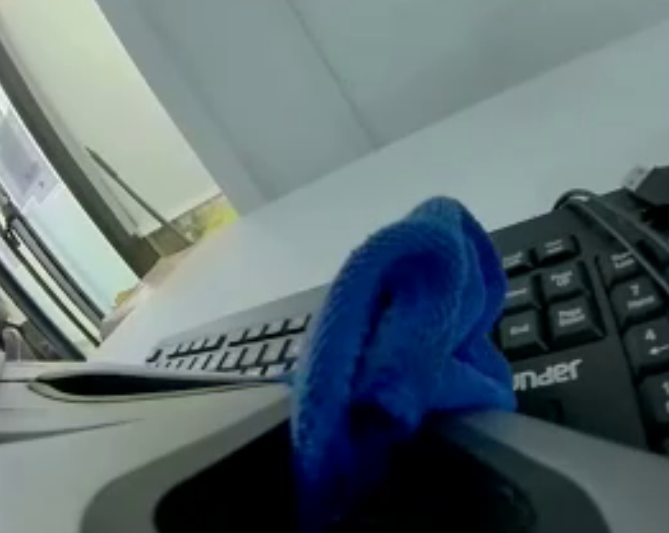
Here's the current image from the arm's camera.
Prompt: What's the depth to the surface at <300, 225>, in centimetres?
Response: 47.8 centimetres

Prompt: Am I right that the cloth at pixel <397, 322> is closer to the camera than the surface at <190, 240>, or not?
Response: Yes

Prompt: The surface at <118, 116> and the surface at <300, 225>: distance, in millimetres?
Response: 1147 millimetres

